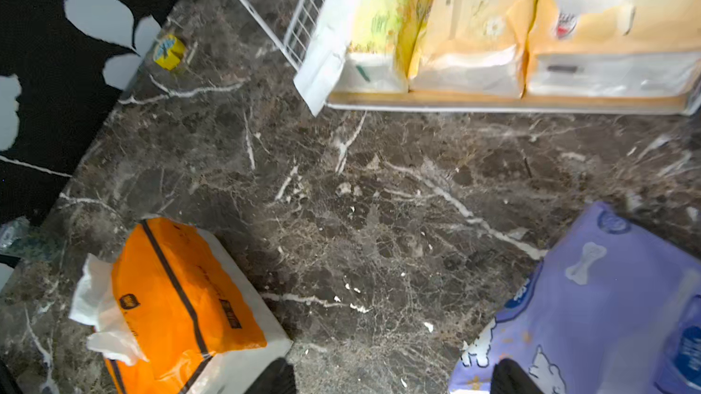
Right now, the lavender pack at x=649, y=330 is 5 in from the gripper tips.
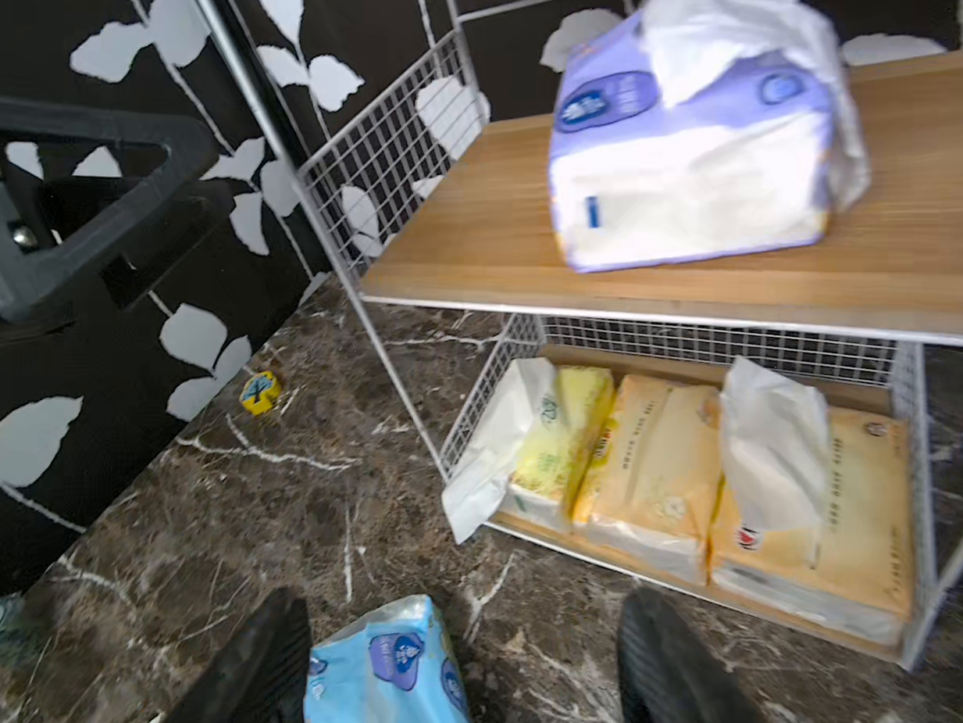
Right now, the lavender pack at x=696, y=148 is 6 in from the gripper tips.
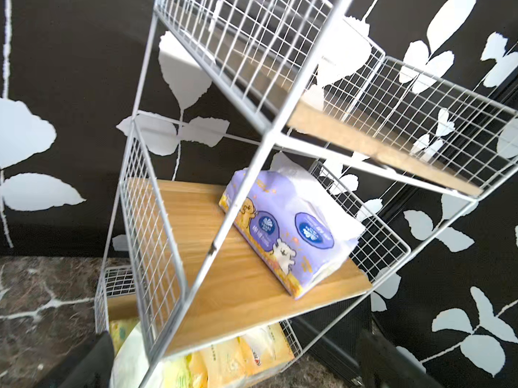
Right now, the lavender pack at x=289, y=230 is 6 in from the gripper tips.
